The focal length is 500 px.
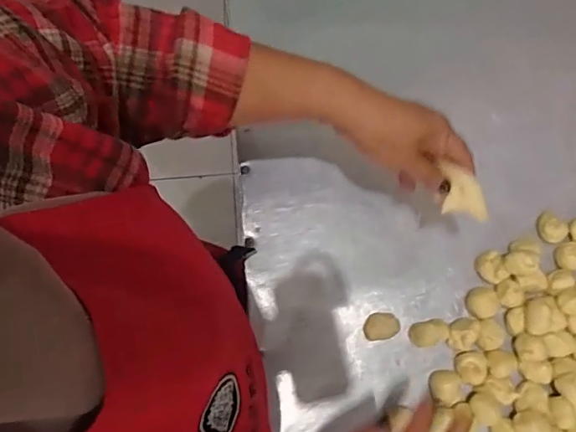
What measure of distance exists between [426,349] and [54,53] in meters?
0.426

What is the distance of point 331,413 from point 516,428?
175 millimetres

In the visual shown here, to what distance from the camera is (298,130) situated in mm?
572

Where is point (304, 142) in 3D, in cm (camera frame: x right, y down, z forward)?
(1.9, -8.4, 58.0)

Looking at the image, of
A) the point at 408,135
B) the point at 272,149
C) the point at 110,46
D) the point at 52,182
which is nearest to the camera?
the point at 52,182

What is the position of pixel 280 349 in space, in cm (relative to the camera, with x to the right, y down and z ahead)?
(-0.8, 13.7, 51.7)

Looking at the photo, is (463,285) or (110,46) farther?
(463,285)

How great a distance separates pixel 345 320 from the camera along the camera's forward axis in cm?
52.4

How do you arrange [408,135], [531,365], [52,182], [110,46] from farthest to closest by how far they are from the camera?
[531,365]
[408,135]
[110,46]
[52,182]

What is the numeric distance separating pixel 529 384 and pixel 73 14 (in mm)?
510

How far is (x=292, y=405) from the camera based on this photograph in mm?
508

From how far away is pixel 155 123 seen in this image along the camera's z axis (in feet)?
1.338

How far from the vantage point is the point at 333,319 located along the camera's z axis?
1.721 ft

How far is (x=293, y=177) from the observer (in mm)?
560

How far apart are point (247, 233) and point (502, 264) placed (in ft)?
0.874

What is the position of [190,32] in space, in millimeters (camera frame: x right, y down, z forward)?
(-74, -140, 384)

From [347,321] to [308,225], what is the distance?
108 millimetres

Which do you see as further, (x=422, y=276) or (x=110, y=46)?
(x=422, y=276)

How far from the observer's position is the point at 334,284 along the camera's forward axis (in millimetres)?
531

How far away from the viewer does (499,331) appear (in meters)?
0.498

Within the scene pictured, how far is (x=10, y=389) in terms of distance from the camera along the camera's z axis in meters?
0.170

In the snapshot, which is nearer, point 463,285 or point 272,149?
point 463,285

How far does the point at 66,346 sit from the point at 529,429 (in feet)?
1.486
